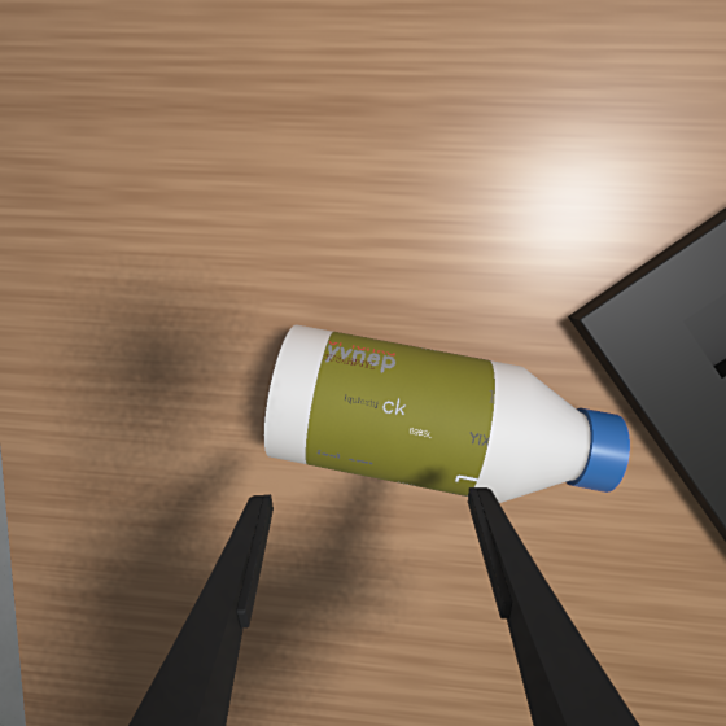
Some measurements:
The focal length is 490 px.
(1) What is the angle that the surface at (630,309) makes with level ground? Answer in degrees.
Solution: 0 deg
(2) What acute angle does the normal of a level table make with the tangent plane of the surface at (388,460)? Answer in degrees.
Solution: 65 deg
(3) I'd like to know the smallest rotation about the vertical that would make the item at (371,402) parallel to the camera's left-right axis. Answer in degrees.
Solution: 10 deg
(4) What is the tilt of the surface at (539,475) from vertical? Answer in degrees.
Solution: 57 deg
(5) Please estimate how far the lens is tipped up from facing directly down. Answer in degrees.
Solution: 11 deg
